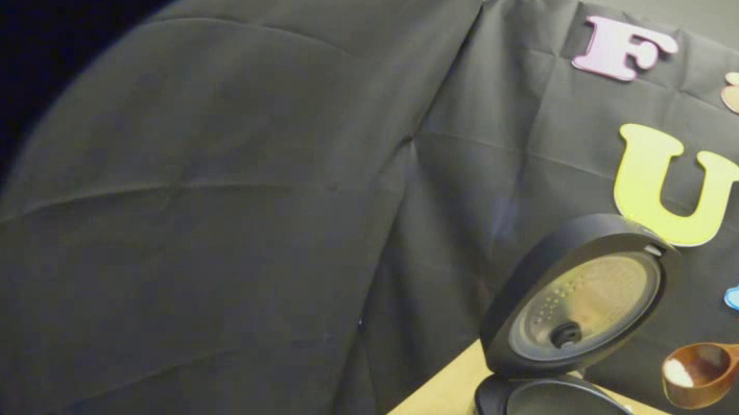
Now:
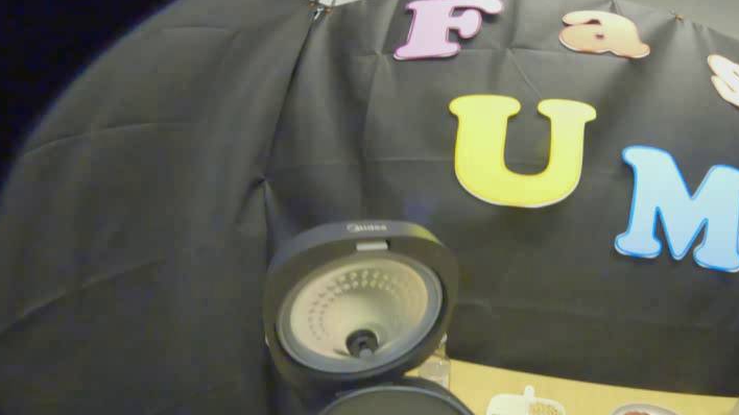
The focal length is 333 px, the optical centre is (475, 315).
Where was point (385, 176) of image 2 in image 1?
[545, 174]
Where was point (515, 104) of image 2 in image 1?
[679, 147]
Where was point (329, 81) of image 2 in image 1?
[503, 66]
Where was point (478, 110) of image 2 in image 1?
[646, 141]
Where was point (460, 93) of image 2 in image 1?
[631, 119]
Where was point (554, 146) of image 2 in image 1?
[704, 195]
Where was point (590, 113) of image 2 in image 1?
[738, 174]
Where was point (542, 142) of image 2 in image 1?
[695, 188]
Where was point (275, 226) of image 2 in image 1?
[411, 188]
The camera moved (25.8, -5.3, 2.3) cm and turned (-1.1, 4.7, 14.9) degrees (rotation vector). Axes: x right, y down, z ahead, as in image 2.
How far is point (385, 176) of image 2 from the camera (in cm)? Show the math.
In image 1: (545, 174)
Lens distortion: too large to triangulate
Estimated depth ≈ 83.9 cm
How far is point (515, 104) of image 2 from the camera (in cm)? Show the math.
In image 1: (679, 147)
Lens distortion: too large to triangulate
Estimated depth ≈ 71.4 cm
